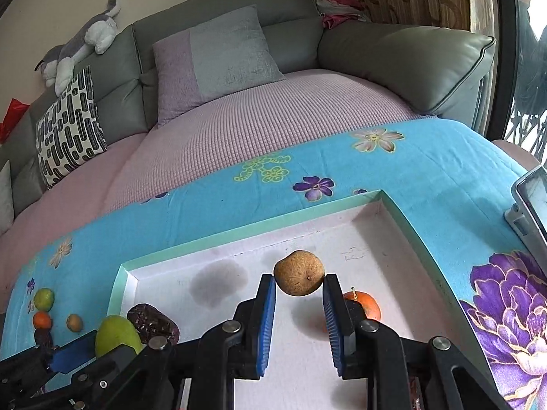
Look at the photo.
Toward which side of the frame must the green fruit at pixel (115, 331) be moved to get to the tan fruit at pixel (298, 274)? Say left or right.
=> Right
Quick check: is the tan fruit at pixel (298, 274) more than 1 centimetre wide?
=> Yep
